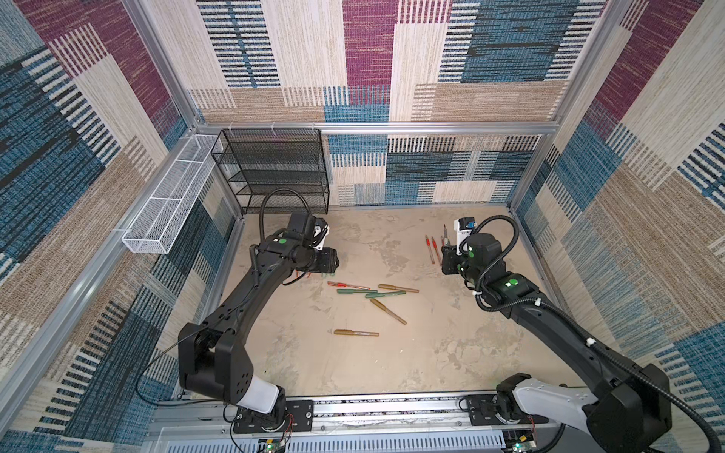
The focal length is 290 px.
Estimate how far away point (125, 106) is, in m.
0.685
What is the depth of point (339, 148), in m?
1.049
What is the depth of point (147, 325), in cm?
74.6
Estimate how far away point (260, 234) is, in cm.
67.8
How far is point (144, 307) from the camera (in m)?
0.740
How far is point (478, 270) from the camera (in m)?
0.633
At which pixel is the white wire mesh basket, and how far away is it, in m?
(151, 230), 0.710 m
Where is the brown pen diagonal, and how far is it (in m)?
(385, 308), 0.928 m
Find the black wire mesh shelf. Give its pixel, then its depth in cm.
(268, 170), 111.7 cm
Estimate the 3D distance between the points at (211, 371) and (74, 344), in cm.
34.7
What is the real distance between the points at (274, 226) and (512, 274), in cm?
90.0
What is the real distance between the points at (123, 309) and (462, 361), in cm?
88.7
